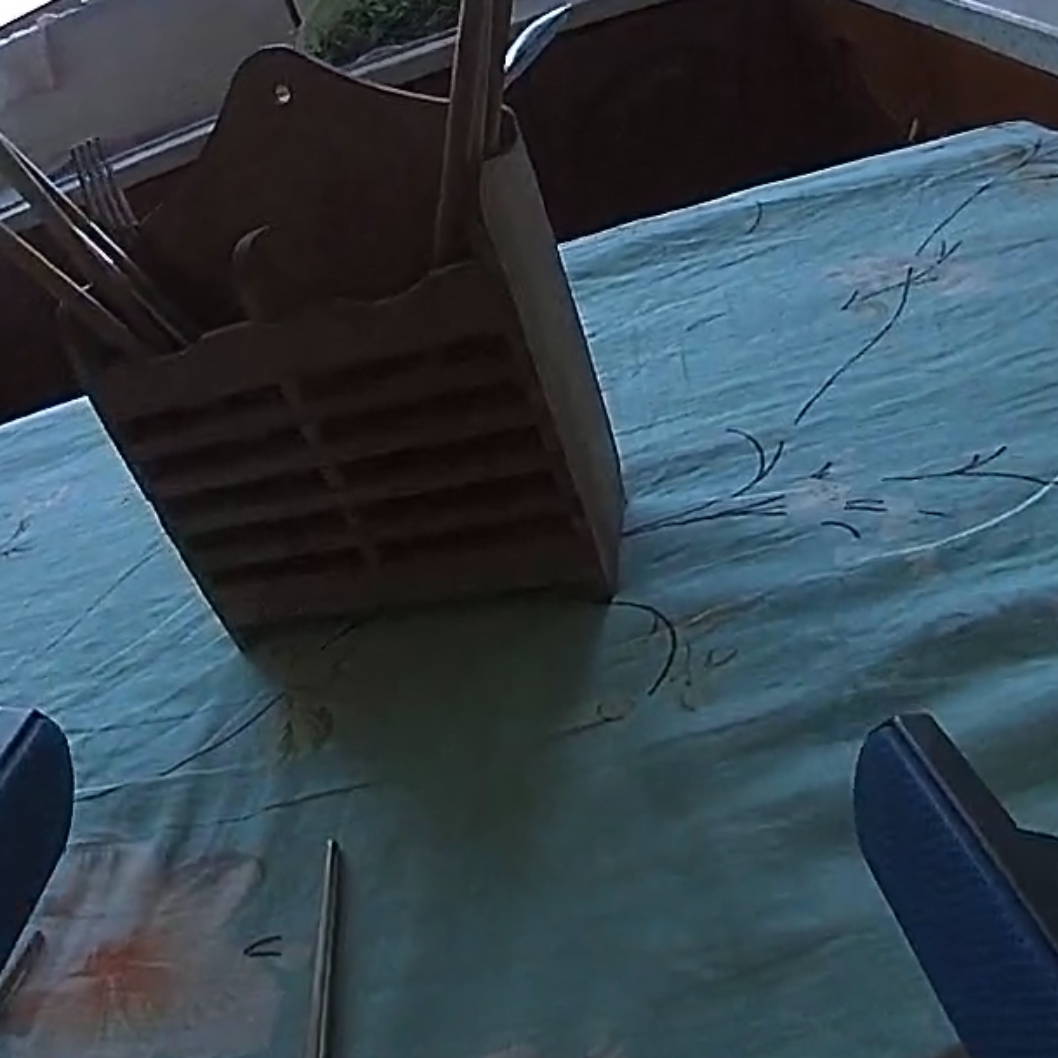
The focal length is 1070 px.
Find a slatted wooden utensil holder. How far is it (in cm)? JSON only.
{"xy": [398, 428], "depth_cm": 29.8}
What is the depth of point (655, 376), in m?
0.421
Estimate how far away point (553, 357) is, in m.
0.299
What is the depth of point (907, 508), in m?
0.293
